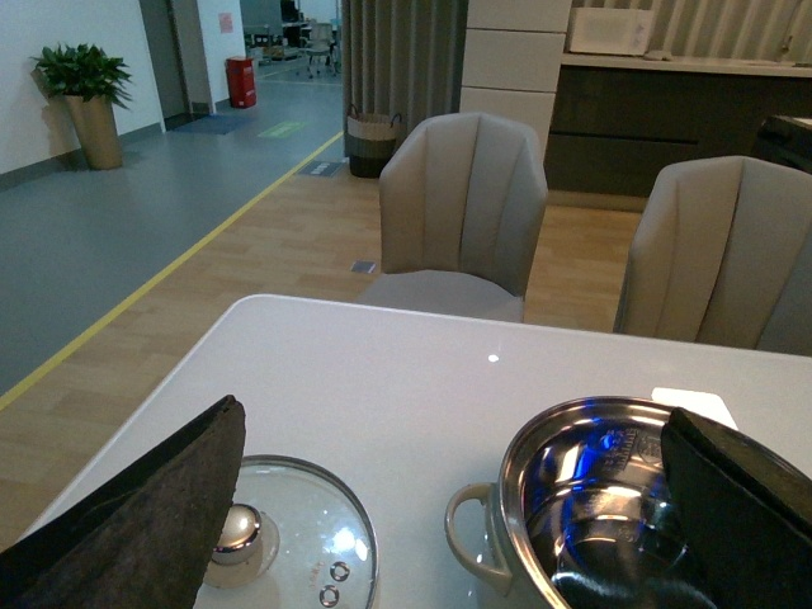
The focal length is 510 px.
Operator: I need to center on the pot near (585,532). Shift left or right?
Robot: Right, that's it.
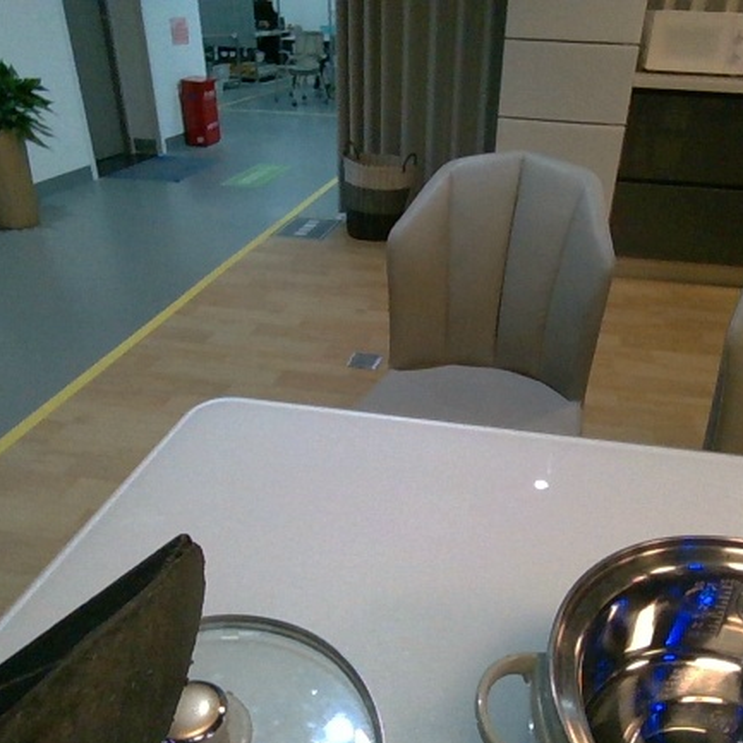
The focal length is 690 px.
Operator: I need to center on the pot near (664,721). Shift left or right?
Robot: Right, that's it.
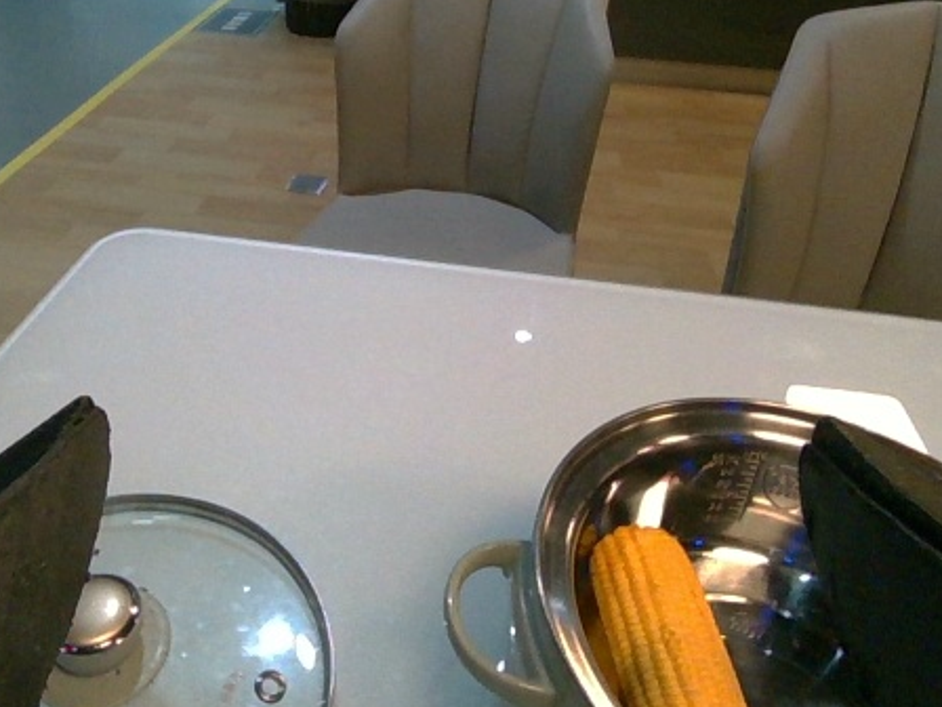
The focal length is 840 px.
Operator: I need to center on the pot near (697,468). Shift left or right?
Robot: Right, that's it.
